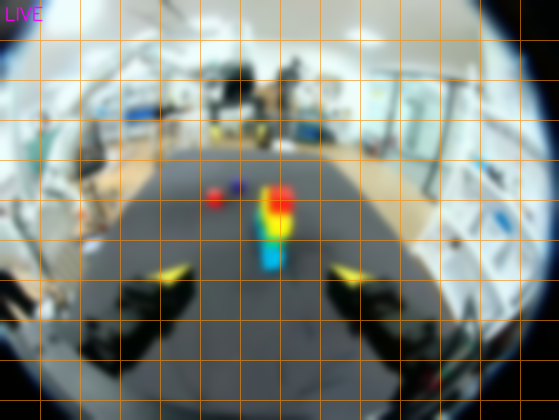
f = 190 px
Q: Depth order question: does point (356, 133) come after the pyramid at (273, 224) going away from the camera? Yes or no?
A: yes
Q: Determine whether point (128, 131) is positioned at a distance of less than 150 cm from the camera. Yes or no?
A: no
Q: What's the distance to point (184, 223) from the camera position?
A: 35.1 cm
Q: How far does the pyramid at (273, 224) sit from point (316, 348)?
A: 18.3 cm
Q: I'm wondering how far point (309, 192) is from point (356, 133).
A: 495.7 cm
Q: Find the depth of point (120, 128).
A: 296.5 cm
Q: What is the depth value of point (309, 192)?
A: 50.6 cm
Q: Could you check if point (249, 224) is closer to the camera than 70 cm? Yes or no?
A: yes
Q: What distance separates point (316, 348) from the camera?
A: 17.5 cm
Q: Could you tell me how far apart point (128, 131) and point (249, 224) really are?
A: 488.9 cm
